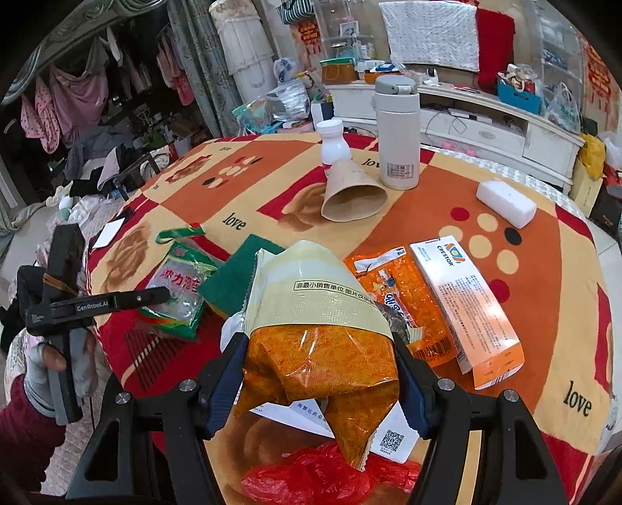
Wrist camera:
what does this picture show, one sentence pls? A wrist-style view of a black gripper holding an orange packet above a cluttered table in a lived-in room.
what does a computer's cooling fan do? Moves hot air away from components
Tell me how far into the scene the small white bottle at <333, 146> sits, measured from the camera. [cm] Number only. 32.0
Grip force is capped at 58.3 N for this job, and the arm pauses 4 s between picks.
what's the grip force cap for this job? The grip force is capped at 58.3 N.
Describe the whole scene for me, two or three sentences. A black gripper holds an orange and cream plastic packet over a table with a patterned cloth. Around it are other packets, an orange and white box, a green pad, a paper cup on its side, a small white bottle and a pale flask. Behind the table is a cluttered room with a white cabinet, and a gloved hand holds another black device at the left.
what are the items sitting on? A table with a colourful patterned cloth
